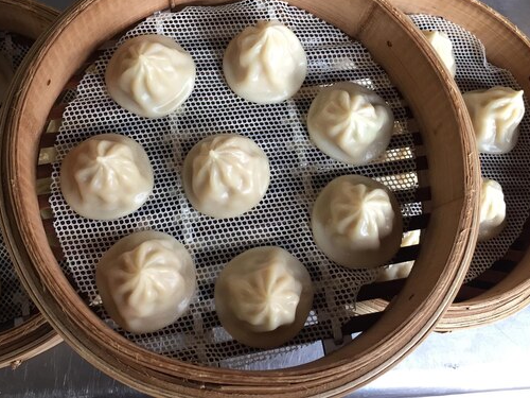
What's the white mesh steamer liner at column 244, row 121's width? Tell me briefly. Answer: Around 0.195 m across.
What's the distance from my viewpoint to the white mesh steamer liner at column 244, row 121? Answer in a sentence. Answer: Its depth is about 0.429 m.
